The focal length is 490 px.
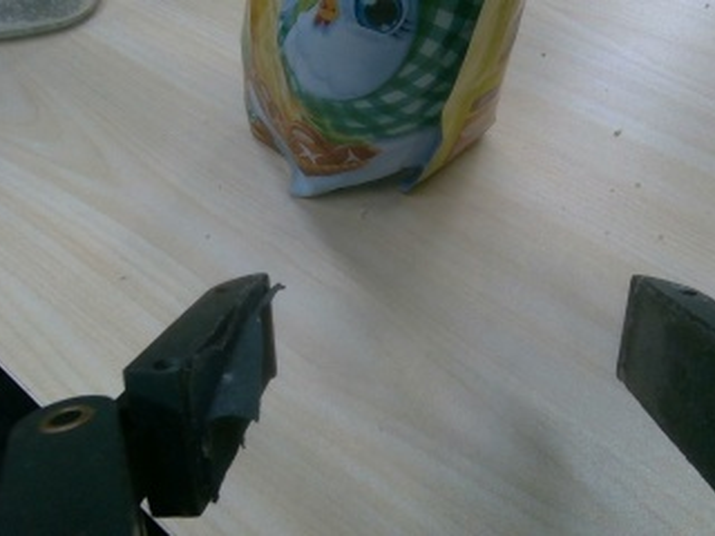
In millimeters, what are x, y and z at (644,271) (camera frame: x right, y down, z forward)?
(91, 1, 146)

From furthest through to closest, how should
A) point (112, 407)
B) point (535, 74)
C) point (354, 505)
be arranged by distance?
1. point (535, 74)
2. point (354, 505)
3. point (112, 407)

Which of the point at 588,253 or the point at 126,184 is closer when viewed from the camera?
the point at 588,253

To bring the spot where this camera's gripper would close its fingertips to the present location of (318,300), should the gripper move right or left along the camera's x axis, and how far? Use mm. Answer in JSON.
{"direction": "left", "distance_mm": 31}

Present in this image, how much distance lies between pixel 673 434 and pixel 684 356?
0.047 feet

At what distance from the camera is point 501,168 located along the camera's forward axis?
0.17 meters

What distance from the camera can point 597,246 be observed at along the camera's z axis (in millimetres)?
152

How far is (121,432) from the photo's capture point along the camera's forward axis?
0.205 ft

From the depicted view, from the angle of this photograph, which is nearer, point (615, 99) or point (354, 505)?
point (354, 505)

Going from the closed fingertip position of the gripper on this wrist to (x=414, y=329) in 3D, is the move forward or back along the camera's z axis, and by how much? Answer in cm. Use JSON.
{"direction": "forward", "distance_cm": 3.2}

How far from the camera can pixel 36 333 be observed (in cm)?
15.3

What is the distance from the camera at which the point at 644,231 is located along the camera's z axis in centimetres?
15.4

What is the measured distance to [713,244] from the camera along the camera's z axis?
149 millimetres

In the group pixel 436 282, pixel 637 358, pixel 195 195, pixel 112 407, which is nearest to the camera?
pixel 112 407

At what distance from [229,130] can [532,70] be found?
126 millimetres

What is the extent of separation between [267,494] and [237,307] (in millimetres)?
65

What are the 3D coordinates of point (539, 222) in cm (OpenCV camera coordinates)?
(6.2, -1.5, 15.9)

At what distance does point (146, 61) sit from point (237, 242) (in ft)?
0.36

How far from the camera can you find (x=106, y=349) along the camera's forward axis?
14.8cm

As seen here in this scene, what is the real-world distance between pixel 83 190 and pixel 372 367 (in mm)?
123

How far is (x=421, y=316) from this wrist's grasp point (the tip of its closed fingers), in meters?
0.03

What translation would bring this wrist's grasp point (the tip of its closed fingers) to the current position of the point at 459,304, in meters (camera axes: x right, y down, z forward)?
(0.012, 0.005, 0.034)

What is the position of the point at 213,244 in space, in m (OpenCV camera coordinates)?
(-0.047, -0.008, 0.164)

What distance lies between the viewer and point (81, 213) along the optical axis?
176 millimetres

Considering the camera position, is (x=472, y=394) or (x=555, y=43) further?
(x=555, y=43)

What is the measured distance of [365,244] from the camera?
0.16 meters

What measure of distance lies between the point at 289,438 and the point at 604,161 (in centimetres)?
14.3
